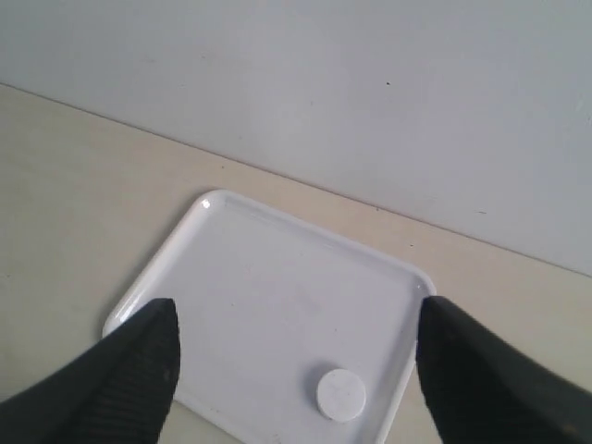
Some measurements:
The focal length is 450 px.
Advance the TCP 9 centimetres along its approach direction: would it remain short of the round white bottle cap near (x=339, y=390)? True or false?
True.
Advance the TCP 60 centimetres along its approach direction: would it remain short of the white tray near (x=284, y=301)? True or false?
False.
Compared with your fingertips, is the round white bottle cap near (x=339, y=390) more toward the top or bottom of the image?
Bottom.
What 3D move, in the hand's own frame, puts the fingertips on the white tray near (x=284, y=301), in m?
Left by 0.008 metres, down by 0.158 metres, forward by 0.265 metres.
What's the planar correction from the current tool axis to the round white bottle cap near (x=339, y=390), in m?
Right by 0.038 metres, down by 0.200 metres.
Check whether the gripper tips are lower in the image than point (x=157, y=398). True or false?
False.
